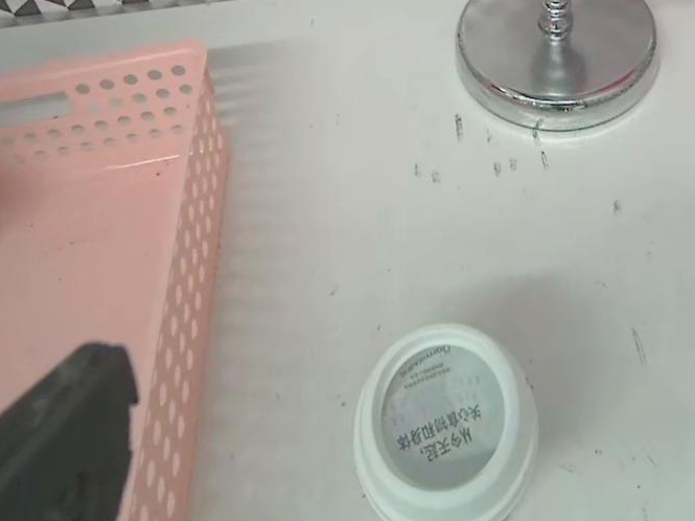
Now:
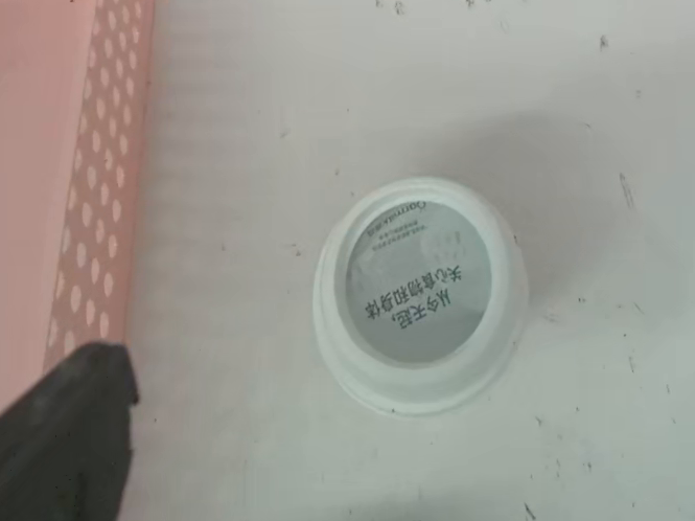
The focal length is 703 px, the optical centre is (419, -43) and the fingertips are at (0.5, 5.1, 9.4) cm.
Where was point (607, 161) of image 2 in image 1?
[620, 317]
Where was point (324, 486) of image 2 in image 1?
out of view
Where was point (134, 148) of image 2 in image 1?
[205, 304]
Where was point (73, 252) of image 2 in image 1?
[157, 392]
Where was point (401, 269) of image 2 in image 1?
[428, 407]
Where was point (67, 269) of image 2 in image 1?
[153, 403]
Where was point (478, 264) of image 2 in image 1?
[494, 402]
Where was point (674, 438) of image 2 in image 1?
out of view
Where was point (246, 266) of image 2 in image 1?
[297, 415]
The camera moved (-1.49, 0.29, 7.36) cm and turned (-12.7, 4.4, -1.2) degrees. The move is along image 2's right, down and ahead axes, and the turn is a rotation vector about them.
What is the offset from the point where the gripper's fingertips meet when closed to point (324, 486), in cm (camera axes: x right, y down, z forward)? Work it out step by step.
Match in image 1: out of view, so can't triangulate
Depth by eye ≈ 26.0 cm
Right of the camera ≈ -3.6 cm
Down from the camera ≈ 18.3 cm
Offset = (right, down, depth) − fingertips = (-3.6, 18.3, 26.0) − (0.5, 5.1, 9.4) = (-4.1, 13.2, 16.6) cm
If I closed now, would that point be between the fingertips? no
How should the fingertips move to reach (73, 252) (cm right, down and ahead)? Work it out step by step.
Match in image 1: (157, 392)
Lens distortion: small, but non-square pixels can throw off triangulation
Depth by eye ≈ 24.4 cm
Right of the camera ≈ -12.1 cm
Down from the camera ≈ 9.6 cm
Offset = (right, down, depth) − fingertips = (-12.1, 9.6, 24.4) − (0.5, 5.1, 9.4) = (-12.6, 4.5, 15.0) cm
If I closed now, would that point be between the fingertips? no
